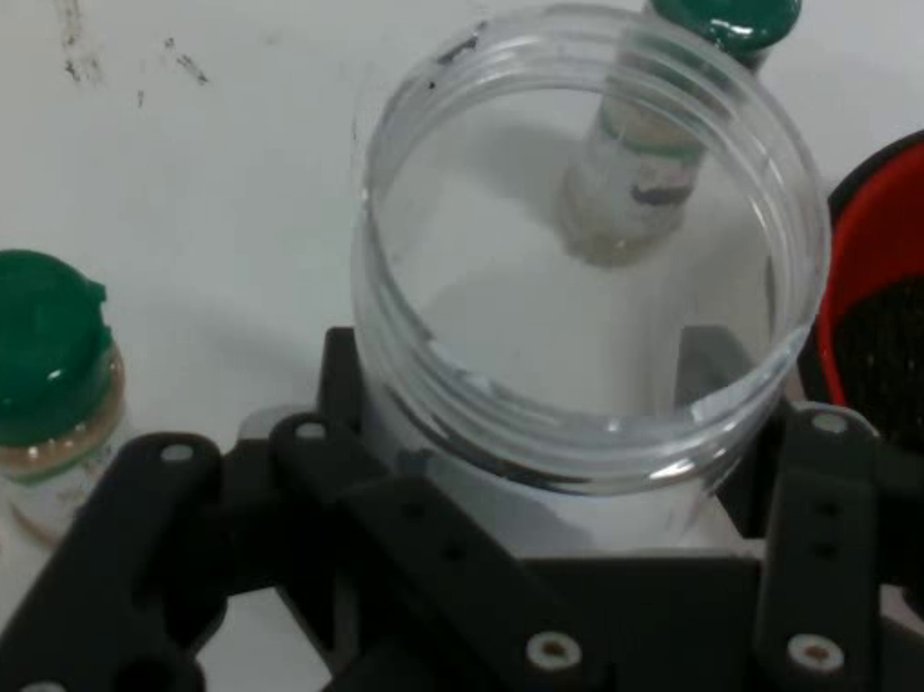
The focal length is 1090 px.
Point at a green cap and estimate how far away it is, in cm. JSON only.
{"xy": [9, 351], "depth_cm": 21.3}
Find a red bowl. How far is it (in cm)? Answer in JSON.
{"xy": [881, 209], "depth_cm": 30.0}
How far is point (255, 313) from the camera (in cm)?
33.3
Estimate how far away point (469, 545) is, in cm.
11.1
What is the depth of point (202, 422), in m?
0.315
